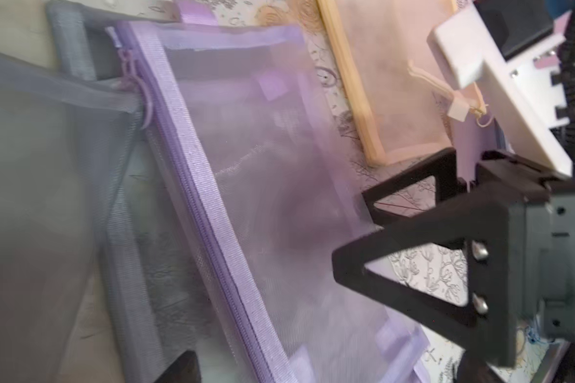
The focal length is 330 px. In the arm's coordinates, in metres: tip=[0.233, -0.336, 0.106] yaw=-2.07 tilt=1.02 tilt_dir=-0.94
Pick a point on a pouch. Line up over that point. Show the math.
Pouch: at (261, 176)
Where the gripper would land: (228, 349)
Offset right in the picture: about 0.007 m
Offset up in the picture: about 0.086 m
Picture right, in the arm's axes = (cos(yaw), sin(yaw)) = (cos(-2.07), sin(-2.07)) = (-0.479, -0.878)
Picture up, in the arm's axes = (-sin(yaw), cos(yaw)) = (0.878, -0.479)
Move = offset right * picture right + offset up * picture up = 0.007 * (-0.479, -0.878) + 0.086 * (0.878, -0.479) = (0.072, -0.047) m
Target = tip + move = (0.233, -0.336) + (0.072, -0.047) = (0.305, -0.383) m
Distance to move = sqrt(0.072^2 + (-0.047)^2) = 0.086 m
Lined up before the move (within 0.02 m)? 0.086 >= 0.02, so no
